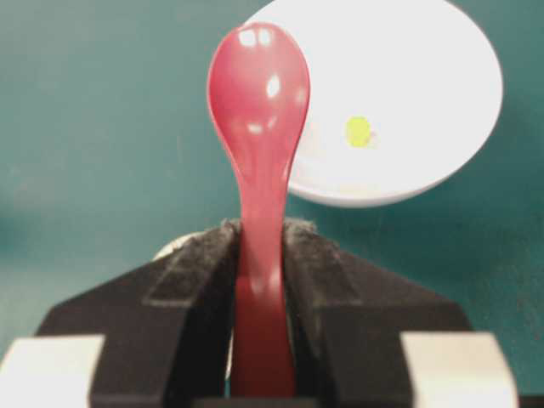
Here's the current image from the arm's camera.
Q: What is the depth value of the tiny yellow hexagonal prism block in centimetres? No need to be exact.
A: The tiny yellow hexagonal prism block sits about 34 cm away.
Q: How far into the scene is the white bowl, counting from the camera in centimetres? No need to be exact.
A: About 34 cm.
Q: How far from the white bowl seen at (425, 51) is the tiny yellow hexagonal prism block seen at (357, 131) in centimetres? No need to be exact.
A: My estimate is 6 cm.
